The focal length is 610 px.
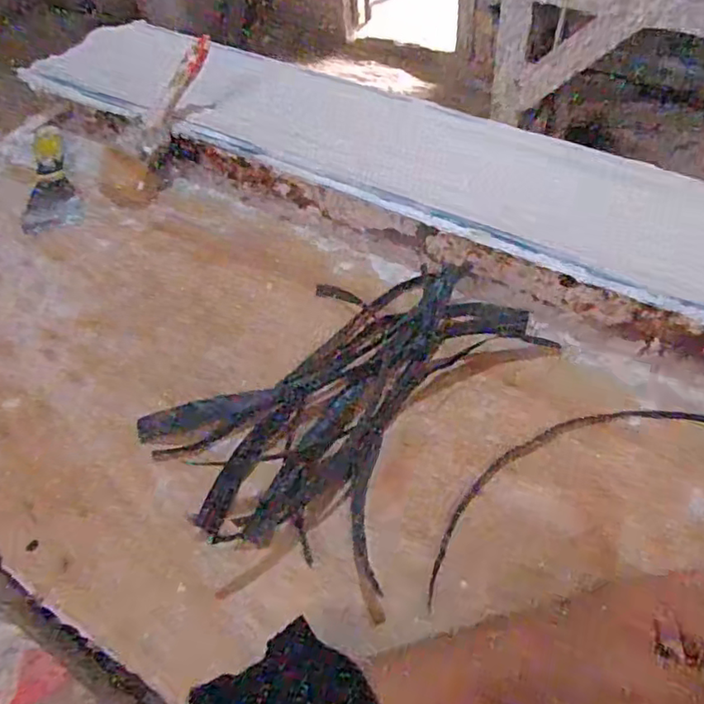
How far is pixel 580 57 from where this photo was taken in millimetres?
1255

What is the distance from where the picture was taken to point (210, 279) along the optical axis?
593mm

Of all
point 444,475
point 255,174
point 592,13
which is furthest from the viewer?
point 592,13

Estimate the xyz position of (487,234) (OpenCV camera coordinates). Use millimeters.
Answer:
(120, -106, 531)

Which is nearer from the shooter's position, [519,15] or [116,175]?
[116,175]

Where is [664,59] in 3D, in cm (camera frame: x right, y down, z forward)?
(65.3, -60.8, 117.5)

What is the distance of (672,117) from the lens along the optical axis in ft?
4.19

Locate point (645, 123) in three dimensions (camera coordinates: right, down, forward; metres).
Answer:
(0.668, -0.519, 1.302)

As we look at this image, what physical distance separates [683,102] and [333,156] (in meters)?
1.01

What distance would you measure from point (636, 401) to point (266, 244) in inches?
14.42

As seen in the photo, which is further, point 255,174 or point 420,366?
point 255,174

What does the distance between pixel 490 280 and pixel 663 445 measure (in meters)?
0.20

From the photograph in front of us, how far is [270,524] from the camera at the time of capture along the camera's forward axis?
0.43m

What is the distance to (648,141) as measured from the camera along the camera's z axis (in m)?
1.33

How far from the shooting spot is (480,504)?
0.43 metres

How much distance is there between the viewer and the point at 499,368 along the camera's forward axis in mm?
504

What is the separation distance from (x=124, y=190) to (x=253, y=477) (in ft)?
1.25

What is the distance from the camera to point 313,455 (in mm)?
457

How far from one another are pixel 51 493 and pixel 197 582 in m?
0.12

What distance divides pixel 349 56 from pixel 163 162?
2292 millimetres

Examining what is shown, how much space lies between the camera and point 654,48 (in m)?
1.17

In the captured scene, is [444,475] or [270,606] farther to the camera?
[444,475]

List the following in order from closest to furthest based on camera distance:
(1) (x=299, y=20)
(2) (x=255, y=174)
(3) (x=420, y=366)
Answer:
(3) (x=420, y=366), (2) (x=255, y=174), (1) (x=299, y=20)
